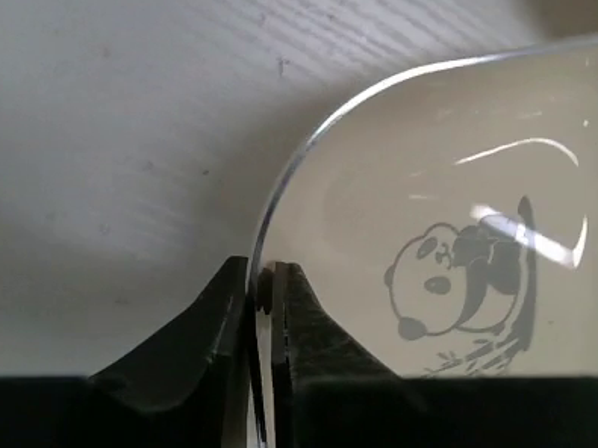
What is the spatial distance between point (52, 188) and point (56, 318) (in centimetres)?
3.4

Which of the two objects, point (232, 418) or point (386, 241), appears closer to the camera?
point (232, 418)

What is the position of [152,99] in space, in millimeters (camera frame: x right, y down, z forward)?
(-37, -31, 146)

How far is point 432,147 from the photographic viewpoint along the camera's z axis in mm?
163

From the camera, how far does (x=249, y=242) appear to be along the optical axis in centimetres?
15.9

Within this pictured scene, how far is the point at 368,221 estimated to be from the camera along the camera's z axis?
0.163 metres

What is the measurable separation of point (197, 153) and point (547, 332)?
0.119 meters

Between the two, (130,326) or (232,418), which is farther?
(130,326)

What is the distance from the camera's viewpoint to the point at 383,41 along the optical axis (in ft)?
0.515

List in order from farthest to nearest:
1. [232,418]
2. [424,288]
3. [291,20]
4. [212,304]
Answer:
[424,288] > [291,20] > [212,304] > [232,418]

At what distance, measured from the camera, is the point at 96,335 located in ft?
0.507

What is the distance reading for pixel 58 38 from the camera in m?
0.138

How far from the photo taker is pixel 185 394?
2.65 inches

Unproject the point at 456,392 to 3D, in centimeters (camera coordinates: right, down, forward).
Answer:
(0.9, 0.9, 3.3)

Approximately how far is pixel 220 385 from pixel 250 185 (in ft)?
0.284

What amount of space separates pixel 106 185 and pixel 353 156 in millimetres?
65

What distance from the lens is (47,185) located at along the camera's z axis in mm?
144

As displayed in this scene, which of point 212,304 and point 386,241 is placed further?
point 386,241

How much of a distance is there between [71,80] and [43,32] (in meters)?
0.013

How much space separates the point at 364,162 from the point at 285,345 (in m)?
0.079

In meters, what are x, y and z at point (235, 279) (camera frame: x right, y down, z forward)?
(-0.014, 0.012, 0.126)

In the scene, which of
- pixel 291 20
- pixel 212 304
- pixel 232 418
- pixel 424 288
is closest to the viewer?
pixel 232 418

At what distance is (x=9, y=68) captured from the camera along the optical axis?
0.137 meters
